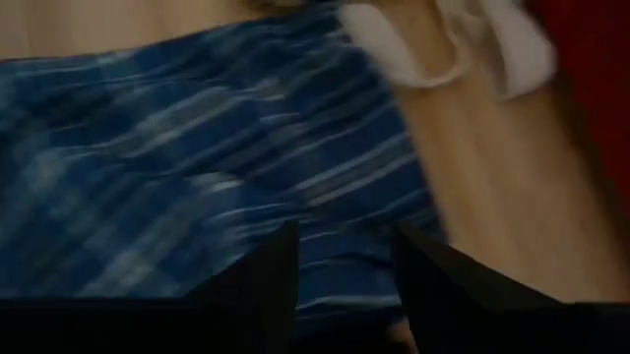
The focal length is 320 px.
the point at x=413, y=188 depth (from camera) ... 262 mm
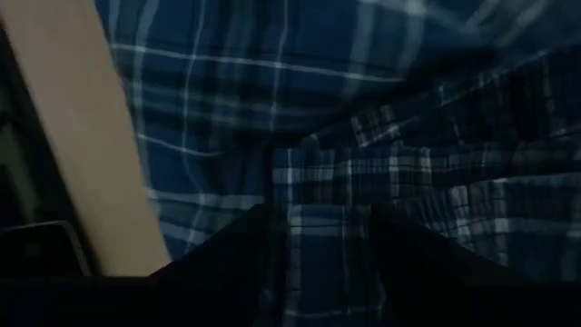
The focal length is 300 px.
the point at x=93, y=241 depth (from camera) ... 164 mm
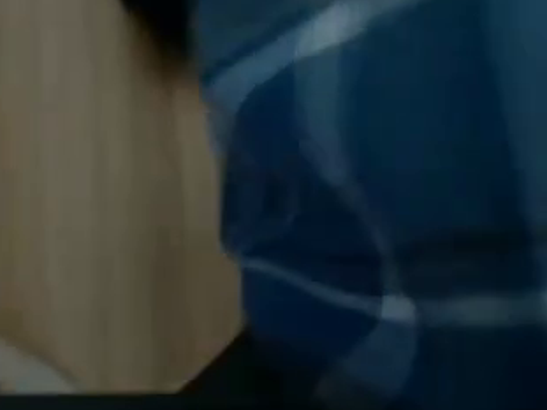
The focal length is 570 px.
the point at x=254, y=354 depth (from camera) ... 67 mm
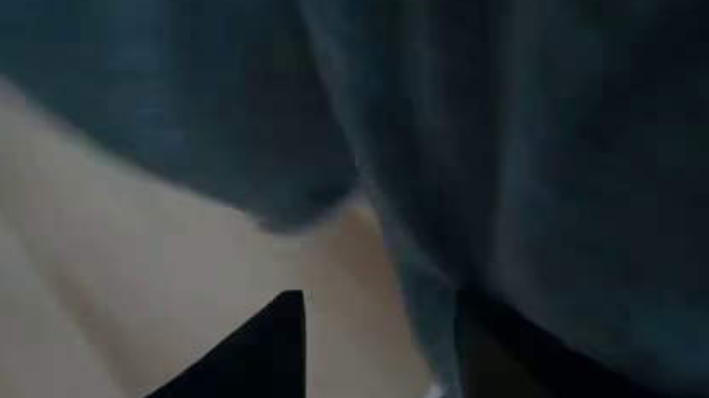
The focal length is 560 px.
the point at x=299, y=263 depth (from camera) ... 277 mm
